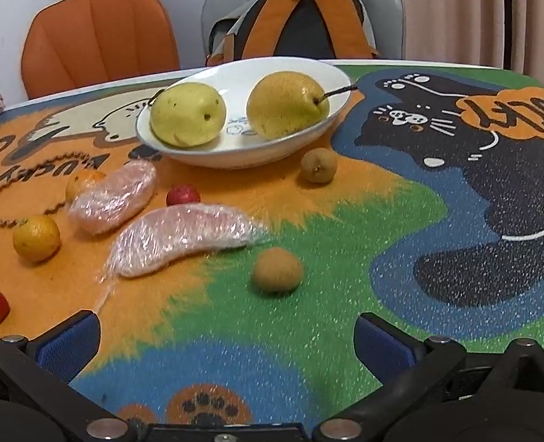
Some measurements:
(1) Tell me the distance from the camera to the spot at column 5, row 190.
1: 39 cm
2: 26 cm
Solution: 1
(2) Estimate, in the real 3D scene, the distance from the spot at column 58, row 137 to the spot at column 464, row 182.
1: 48 cm
2: 105 cm
Solution: 1
(3) For this image, determine the depth of the spot at column 488, row 13.
1: 239 cm
2: 121 cm
3: 471 cm
4: 61 cm
Solution: 2
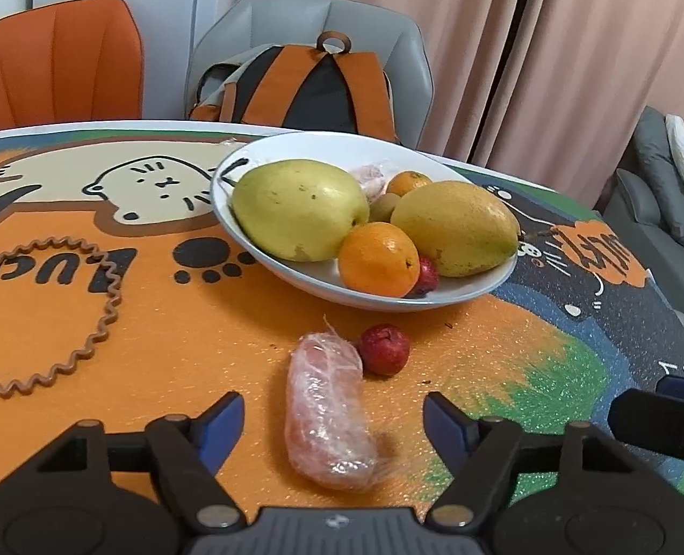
(4) Tell me the distance from the camera to the spot at column 58, row 202.
1: 26 cm
2: 12 cm
Solution: 1
(5) Estimate, in the real 3D scene, the distance from the spot at column 121, row 221 to the spot at column 306, row 286.
1: 8 cm
2: 16 cm
Solution: 2
(6) For this image, determine the depth of the spot at column 306, row 286.
1: 10 cm
2: 20 cm
3: 5 cm
Solution: 2
